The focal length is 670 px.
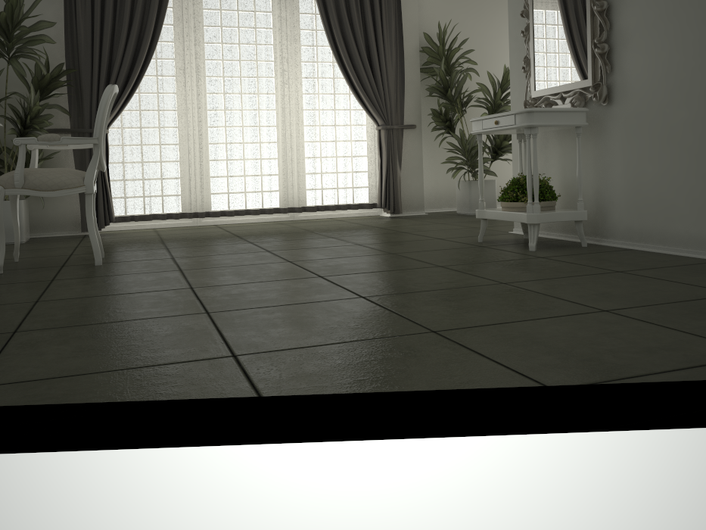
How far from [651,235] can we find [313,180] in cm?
375

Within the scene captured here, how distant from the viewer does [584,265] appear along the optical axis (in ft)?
10.4

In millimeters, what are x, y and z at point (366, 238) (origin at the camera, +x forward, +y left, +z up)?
(4878, -99, 196)

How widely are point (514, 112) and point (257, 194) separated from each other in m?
3.33

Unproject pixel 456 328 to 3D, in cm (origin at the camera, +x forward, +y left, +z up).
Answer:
(203, -31, -19)

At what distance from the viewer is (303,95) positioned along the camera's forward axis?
21.8ft

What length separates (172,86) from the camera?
6166mm

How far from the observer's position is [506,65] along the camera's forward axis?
304 inches

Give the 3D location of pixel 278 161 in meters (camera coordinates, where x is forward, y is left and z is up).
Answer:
(6.65, 0.75, 1.04)

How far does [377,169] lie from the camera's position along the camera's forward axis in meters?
6.99

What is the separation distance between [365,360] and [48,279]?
2273mm

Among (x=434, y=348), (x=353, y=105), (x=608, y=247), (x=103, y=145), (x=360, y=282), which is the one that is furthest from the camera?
(x=353, y=105)

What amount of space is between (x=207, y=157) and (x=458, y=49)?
283 cm

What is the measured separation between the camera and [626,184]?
3734mm

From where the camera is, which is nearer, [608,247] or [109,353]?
[109,353]

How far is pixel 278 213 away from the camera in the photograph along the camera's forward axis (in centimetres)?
672

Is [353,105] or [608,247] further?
[353,105]

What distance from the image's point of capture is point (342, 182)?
6.82 meters

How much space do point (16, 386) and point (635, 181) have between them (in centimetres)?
321

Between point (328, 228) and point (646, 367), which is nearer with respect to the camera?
point (646, 367)

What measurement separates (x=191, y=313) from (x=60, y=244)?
3.39 meters

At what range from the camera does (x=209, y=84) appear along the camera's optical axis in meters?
6.28

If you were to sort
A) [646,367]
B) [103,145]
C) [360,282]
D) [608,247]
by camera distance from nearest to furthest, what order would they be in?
1. [646,367]
2. [360,282]
3. [608,247]
4. [103,145]
